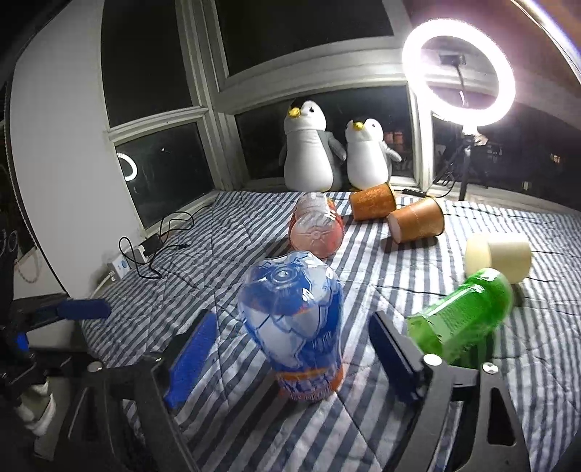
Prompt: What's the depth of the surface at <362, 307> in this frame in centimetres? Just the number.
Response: 25.8

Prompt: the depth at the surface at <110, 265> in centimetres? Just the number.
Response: 42.3

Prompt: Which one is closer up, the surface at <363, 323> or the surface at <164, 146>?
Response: surface at <363, 323>

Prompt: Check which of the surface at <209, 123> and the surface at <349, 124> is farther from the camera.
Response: surface at <209, 123>

